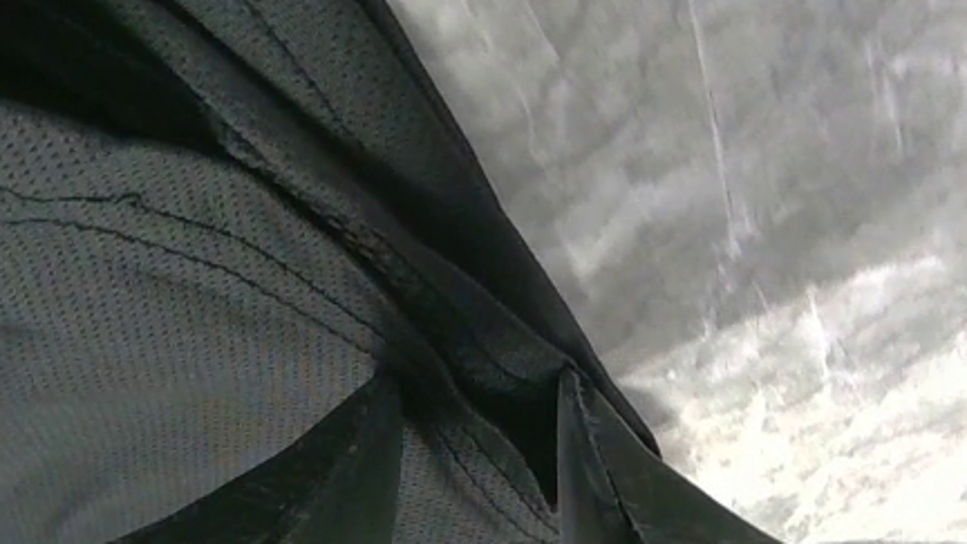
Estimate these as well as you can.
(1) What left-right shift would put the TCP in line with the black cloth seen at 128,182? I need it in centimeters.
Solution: Left: 4.4 cm.
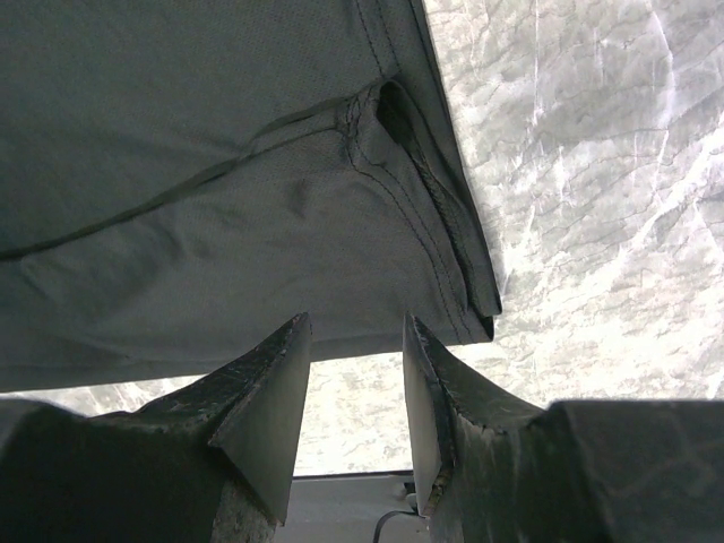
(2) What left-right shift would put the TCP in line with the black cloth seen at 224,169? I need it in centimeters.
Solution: Left: 6.6 cm.
